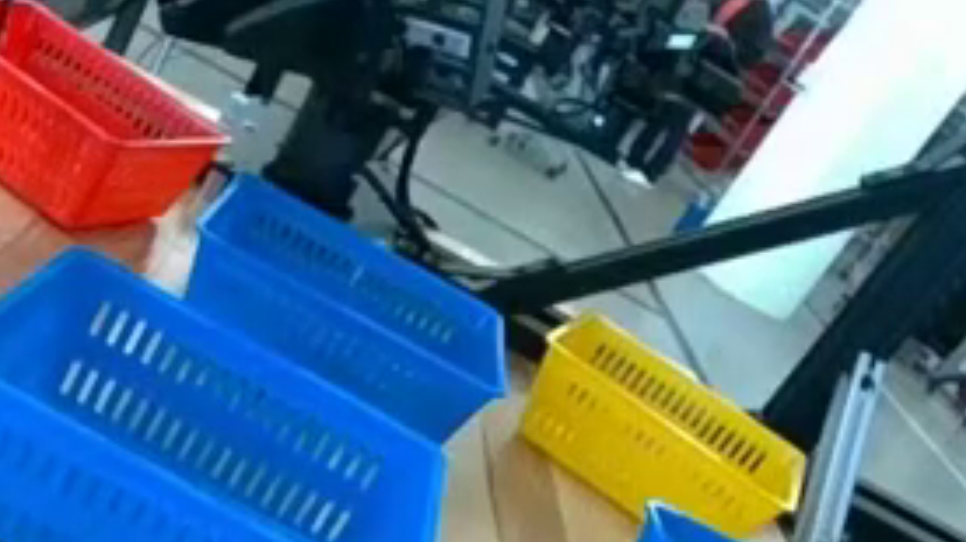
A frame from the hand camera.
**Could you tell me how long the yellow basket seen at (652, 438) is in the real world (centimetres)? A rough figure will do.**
About 15 centimetres.

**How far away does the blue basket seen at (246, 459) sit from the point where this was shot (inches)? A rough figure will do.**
About 17 inches.

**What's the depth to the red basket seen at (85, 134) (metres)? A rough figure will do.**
About 0.54 metres.

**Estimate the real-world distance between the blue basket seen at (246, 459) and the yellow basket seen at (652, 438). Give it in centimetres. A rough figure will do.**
About 29 centimetres.

